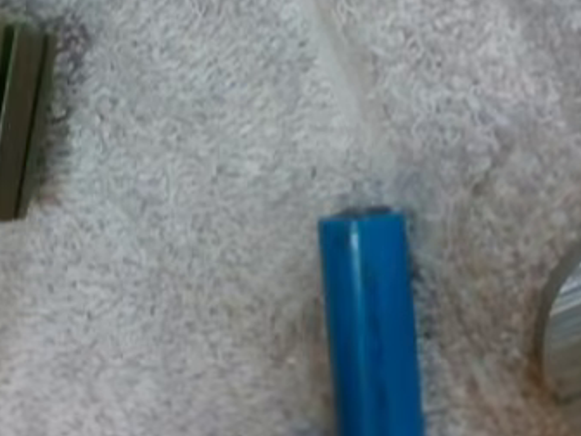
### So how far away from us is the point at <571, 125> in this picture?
About 21.4 centimeters

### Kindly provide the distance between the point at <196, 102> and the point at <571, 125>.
About 7.9 centimeters

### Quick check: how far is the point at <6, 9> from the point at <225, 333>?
About 8.7 centimeters

